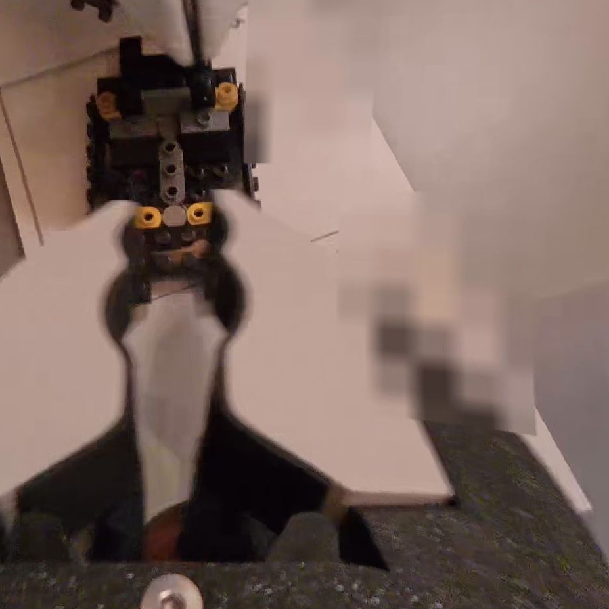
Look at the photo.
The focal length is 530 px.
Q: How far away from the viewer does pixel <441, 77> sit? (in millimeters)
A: The camera is 198 millimeters from pixel <441, 77>.
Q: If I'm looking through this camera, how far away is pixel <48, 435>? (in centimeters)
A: It's roughly 6.6 centimeters from the lens.
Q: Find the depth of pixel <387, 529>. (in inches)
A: Approximately 2.6 inches.
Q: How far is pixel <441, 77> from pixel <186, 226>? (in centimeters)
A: About 10.8 centimeters, straight-line.
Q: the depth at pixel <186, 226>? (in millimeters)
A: Depth: 161 millimeters.
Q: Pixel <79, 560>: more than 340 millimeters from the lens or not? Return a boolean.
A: False
